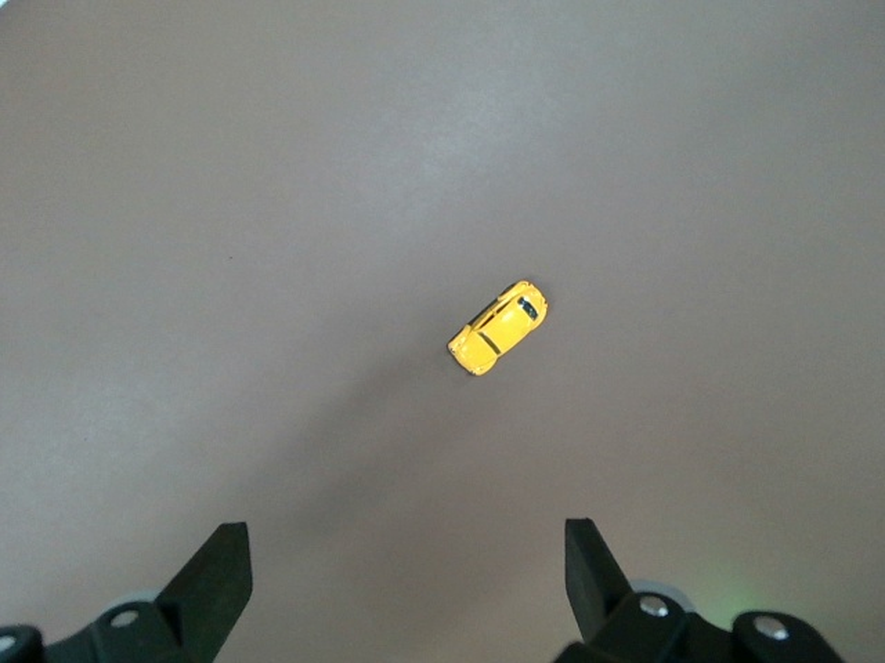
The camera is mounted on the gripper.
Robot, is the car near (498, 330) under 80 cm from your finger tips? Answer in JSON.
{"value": true}
